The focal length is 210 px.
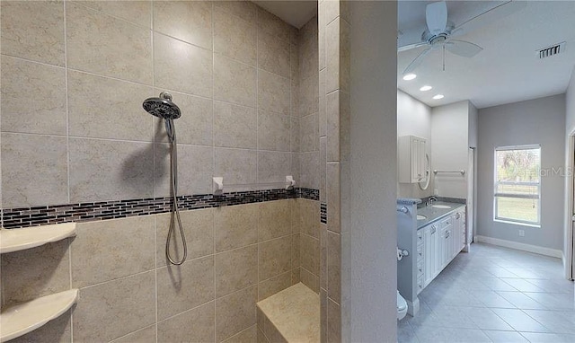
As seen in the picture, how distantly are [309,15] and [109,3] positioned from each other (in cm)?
131

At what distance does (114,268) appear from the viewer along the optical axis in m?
1.10

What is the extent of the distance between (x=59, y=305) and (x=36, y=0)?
53.5 inches

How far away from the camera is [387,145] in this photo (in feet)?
3.61

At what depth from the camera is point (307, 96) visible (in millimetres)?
1768

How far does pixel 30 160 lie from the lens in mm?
932

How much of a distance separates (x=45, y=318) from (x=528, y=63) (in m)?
4.70

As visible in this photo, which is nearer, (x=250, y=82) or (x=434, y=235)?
(x=250, y=82)

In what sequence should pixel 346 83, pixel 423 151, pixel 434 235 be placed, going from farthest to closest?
pixel 423 151 → pixel 434 235 → pixel 346 83

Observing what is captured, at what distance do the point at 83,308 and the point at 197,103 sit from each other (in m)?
1.23

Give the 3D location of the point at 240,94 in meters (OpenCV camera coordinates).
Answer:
(-0.35, -0.56, 1.54)

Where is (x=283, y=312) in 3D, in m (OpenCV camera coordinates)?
(-0.03, 1.02, 1.51)

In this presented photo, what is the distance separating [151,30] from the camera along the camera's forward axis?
3.92 feet

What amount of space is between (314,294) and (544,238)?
15.9 feet

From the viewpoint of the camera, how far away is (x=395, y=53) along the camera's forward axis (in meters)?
1.15

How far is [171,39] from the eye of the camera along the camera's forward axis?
49.5 inches

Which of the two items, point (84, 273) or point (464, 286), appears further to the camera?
point (464, 286)

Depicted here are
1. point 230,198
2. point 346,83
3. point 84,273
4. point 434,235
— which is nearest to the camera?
point 346,83

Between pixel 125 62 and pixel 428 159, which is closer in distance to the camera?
pixel 125 62

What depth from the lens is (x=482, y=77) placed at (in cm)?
297

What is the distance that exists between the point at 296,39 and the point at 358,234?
1728 millimetres

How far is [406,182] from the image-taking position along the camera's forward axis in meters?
3.27

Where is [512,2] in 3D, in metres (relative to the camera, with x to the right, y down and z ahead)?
(1.49, -1.12, 1.38)
